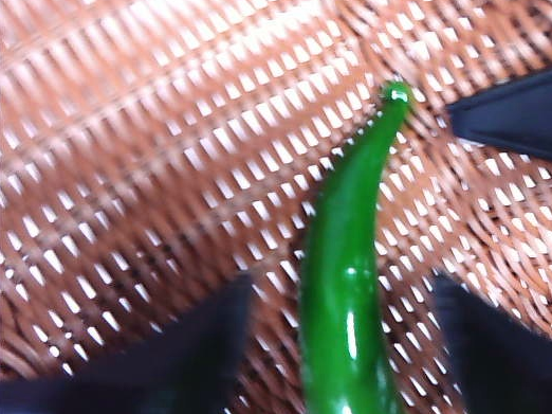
**Question:** Work out how far the gripper fingertips are from the glossy green cucumber located at (x=345, y=358). Tell me briefly.
**Answer:** The glossy green cucumber located at (x=345, y=358) sits 1.7 inches from the gripper's fingertips.

